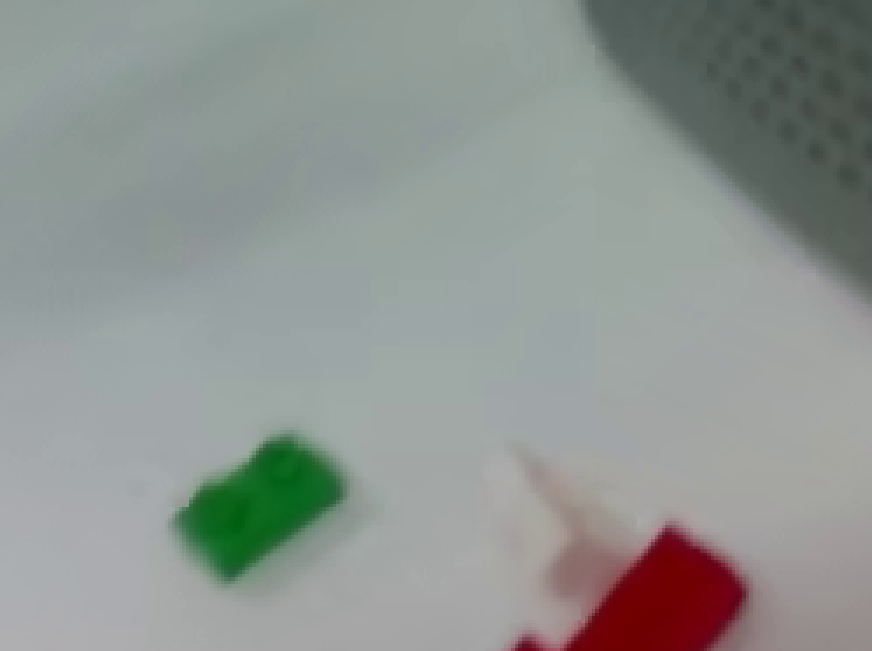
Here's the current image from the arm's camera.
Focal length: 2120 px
Compute the norm of the vector from the green block at x=246, y=512 to the red block at x=681, y=596. Roughly is fine. Reply in plain English.
Answer: About 88 mm, straight-line.
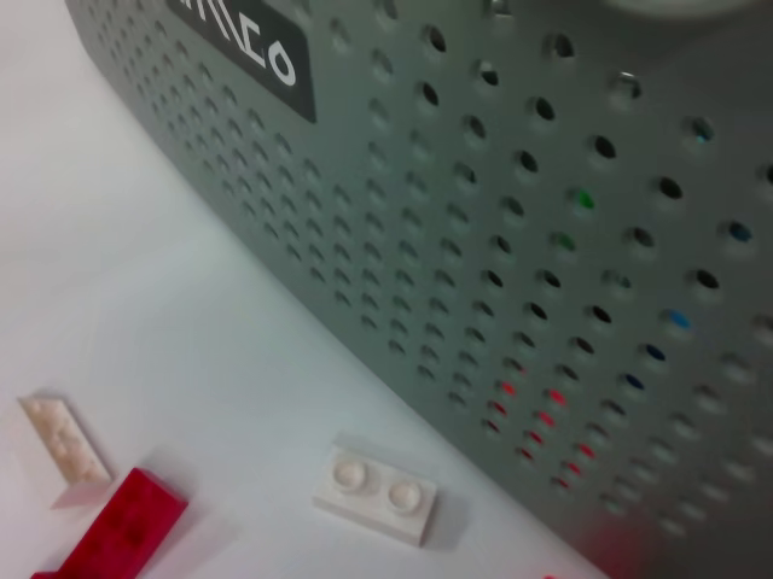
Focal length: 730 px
Compute the norm of the vector from the small white block at x=366, y=491 to the red block at x=143, y=512. Roughly is fine. Reply in plain English.
Answer: About 57 mm, straight-line.
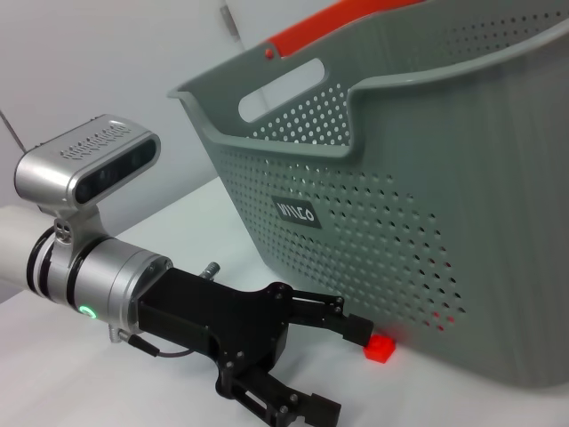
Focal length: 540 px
Compute the norm of the vector from the grey-green storage bin at x=436, y=196 to the small red block at x=380, y=349. Roughly is fine. Reply in plain English.
Answer: About 153 mm, straight-line.
